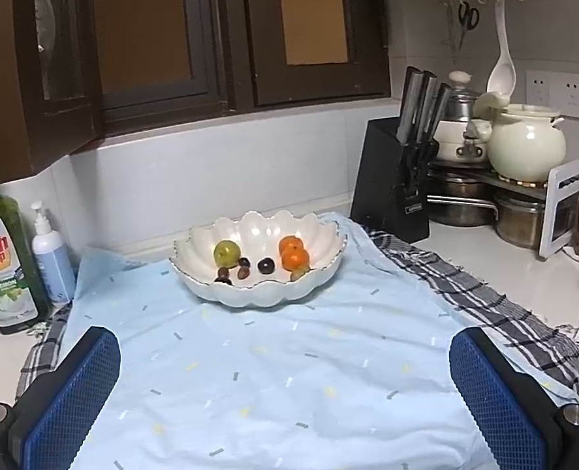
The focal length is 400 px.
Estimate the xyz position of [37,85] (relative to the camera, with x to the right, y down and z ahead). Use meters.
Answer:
(-0.290, -0.169, 0.373)

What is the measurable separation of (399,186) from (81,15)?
2.128 feet

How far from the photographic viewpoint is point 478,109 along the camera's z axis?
2.257 ft

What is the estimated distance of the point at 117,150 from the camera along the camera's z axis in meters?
0.651

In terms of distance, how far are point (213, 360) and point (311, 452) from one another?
0.191 metres

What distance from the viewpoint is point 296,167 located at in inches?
32.34

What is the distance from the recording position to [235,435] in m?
0.370

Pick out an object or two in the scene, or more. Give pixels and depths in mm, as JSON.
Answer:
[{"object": "grey checked cloth", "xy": [497, 306], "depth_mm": 525}, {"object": "white scalloped bowl", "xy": [257, 287], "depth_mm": 529}, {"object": "green dish-soap bottle", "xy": [2, 262], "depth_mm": 509}, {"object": "light-blue cloth", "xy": [289, 398], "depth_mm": 416}]

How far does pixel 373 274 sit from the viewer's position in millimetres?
652

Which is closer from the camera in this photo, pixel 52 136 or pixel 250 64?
pixel 52 136

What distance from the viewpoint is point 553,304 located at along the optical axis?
51.1cm

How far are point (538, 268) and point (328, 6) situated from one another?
715mm

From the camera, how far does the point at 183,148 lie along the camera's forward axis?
0.703 m

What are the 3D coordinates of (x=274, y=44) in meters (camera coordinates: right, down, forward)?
(-0.031, -0.399, 0.775)

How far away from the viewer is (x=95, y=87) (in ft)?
2.121

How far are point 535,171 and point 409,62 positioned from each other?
41.6 cm

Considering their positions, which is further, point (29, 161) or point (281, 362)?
point (281, 362)

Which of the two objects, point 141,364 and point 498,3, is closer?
point 141,364
